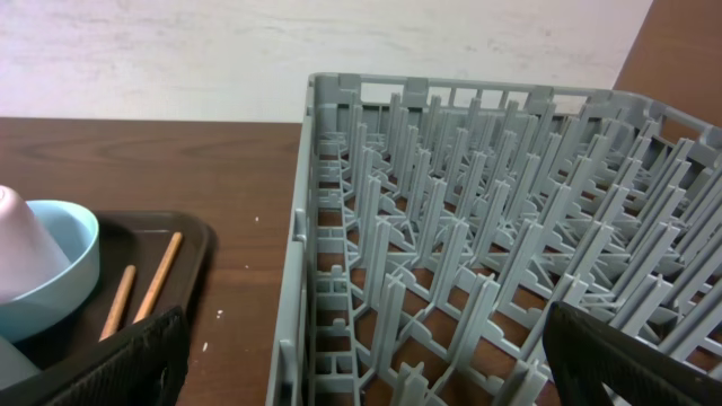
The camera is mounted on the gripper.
[request] If the bowl at (41, 306) were pushed directly toward the centre of the photo, which way would it move in the image, right or left?
[reply] right
[request] Which side border of the image, left or right, has more space between it and the bowl at (41, 306)?
[reply] right
